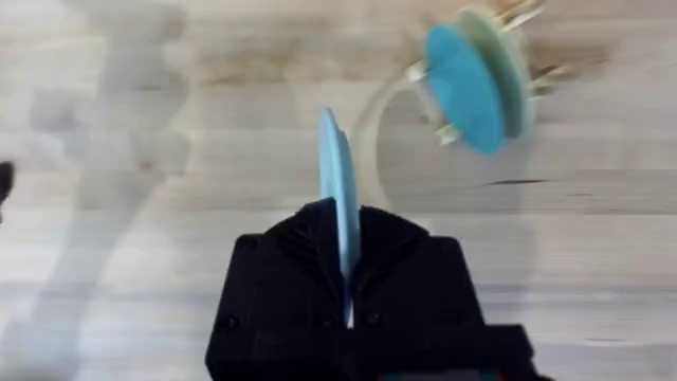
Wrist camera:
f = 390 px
<question>In this image, is the pale cream plate at (x=507, y=61) over 35 centimetres away from the camera? (yes/no)</question>
<answer>No</answer>
<question>Now determine: the dish rack at (x=512, y=24) or the darker teal plate at (x=464, y=78), which is farther from the camera? Reply in plain English.</question>
<answer>I think the dish rack.</answer>
<question>How far into the scene is the spot at (x=95, y=287), counting from the camera (cm)? Reply in plain English.</question>
<answer>The spot at (x=95, y=287) sits about 47.4 centimetres away.</answer>
<question>Could you estimate how far the table at (x=160, y=276) is from the camera (cm)? Reply in plain English.</question>
<answer>Roughly 46.1 centimetres.</answer>
<question>The table at (x=160, y=276) and the darker teal plate at (x=464, y=78): distance (cm)? Reply in plain English.</question>
<answer>They're about 40.1 centimetres apart.</answer>
<question>Measure the dish rack at (x=512, y=24) to the pale cream plate at (x=507, y=61), straight line. Answer in cm. Reply in plain English.</question>
<answer>My estimate is 10.6 centimetres.</answer>
